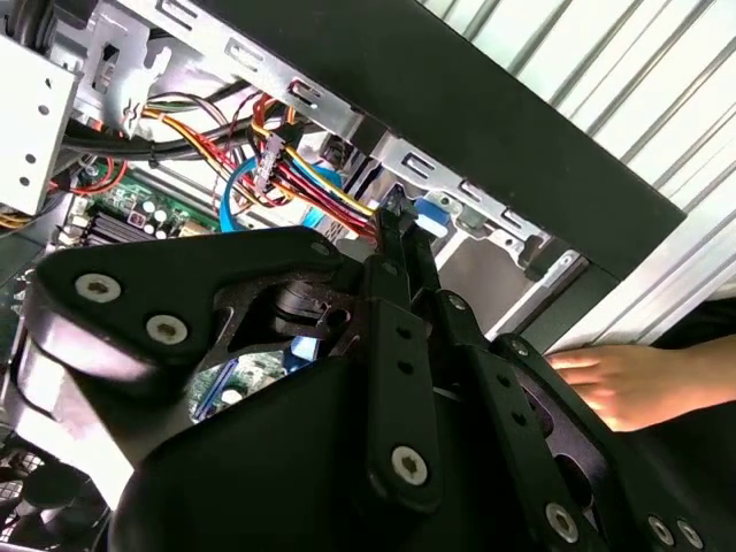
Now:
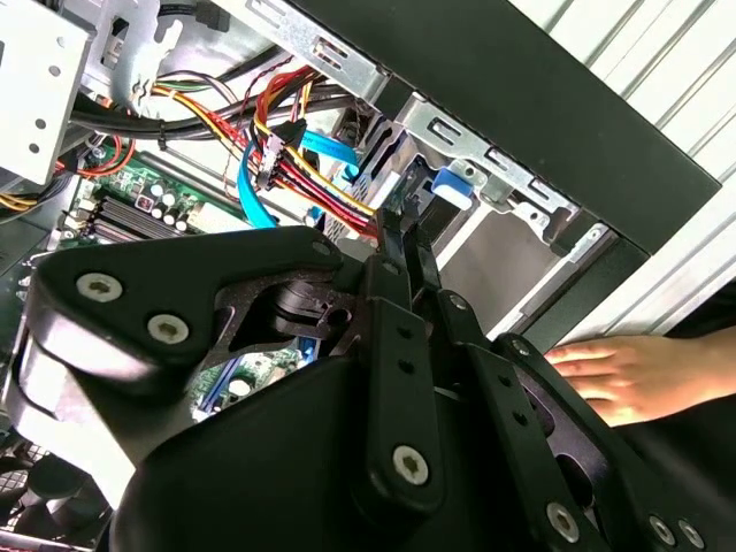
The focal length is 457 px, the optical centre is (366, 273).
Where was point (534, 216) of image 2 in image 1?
[509, 242]
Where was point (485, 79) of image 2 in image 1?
[455, 119]
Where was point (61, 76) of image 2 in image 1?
[50, 115]
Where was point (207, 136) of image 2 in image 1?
[195, 156]
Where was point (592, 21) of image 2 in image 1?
[574, 42]
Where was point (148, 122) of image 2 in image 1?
[139, 143]
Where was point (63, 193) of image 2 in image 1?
[57, 210]
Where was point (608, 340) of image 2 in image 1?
[595, 350]
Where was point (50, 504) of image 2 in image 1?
[44, 514]
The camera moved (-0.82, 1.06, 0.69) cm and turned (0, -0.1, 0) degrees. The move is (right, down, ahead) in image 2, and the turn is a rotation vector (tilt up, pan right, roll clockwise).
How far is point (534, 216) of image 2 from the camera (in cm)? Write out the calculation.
Match in image 1: (509, 242)
Lens distortion: small
Corrected for the turn = (509, 242) rotated by (0, 0.1, 0) degrees = (510, 242)
Shift in y = 242 − 216 = 26 px
Pixels from centre = 242 − 273 = -31 px
Depth = (focal length × move down − pixels from centre × move ahead) / shift = (457 × 1.06 − (-31) × 0.69) / 26 = (484.42 − (-21.39)) / 26 = 505.81 / 26 = 19.5 cm
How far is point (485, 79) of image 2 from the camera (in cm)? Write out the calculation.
Match in image 1: (455, 119)
Lens distortion: small
Corrected for the turn = (455, 119) rotated by (0, 0.1, 0) degrees = (456, 119)
Shift in y = 119 − 79 = 40 px
Pixels from centre = 119 − 273 = -154 px
Depth = (focal length × move down − pixels from centre × move ahead) / shift = (457 × 1.06 − (-154) × 0.69) / 40 = (484.42 − (-106.26)) / 40 = 590.68 / 40 = 14.8 cm
